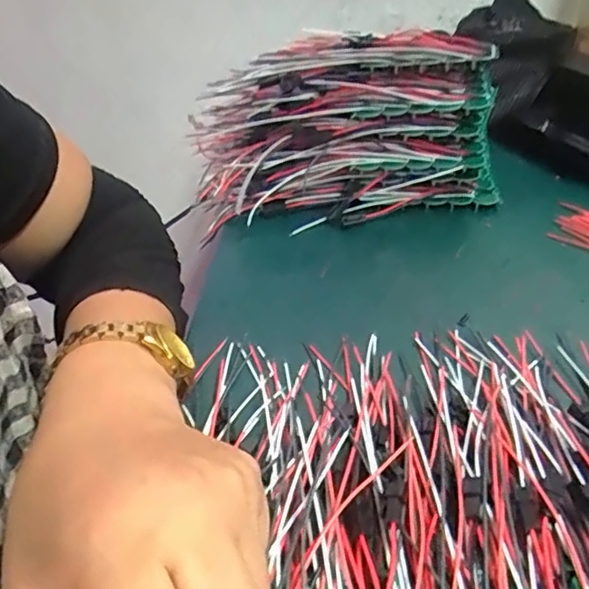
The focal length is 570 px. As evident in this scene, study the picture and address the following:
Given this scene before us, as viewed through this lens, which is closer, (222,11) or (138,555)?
(138,555)

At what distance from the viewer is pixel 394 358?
0.309 metres

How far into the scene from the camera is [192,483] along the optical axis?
16.4cm

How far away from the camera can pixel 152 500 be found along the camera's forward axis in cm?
15.6

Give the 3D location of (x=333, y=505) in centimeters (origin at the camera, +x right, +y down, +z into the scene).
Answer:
(1.5, 8.0, 21.9)

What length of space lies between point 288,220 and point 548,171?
23.3 centimetres

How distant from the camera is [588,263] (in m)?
0.374

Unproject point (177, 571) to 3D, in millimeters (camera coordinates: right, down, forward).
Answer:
(-31, 72, 150)

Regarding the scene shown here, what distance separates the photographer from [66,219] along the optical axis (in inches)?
13.18

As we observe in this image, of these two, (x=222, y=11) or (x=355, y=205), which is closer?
(x=355, y=205)

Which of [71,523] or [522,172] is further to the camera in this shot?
[522,172]

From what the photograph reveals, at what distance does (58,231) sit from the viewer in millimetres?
330

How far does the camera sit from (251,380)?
0.304 meters

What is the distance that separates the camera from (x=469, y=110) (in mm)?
408

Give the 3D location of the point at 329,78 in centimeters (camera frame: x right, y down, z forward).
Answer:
(2.7, -16.5, 44.0)

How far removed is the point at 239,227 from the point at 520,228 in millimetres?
205

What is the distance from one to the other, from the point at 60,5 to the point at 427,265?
19.82 inches

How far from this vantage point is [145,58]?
63.9 centimetres

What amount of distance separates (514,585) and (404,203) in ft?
0.994

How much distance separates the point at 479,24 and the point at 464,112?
0.205 m

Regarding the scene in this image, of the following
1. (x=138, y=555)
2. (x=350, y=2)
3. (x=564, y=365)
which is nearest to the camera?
(x=138, y=555)

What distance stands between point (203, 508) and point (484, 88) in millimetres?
380

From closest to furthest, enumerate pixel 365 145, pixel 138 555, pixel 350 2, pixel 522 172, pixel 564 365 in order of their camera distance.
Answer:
1. pixel 138 555
2. pixel 564 365
3. pixel 365 145
4. pixel 522 172
5. pixel 350 2
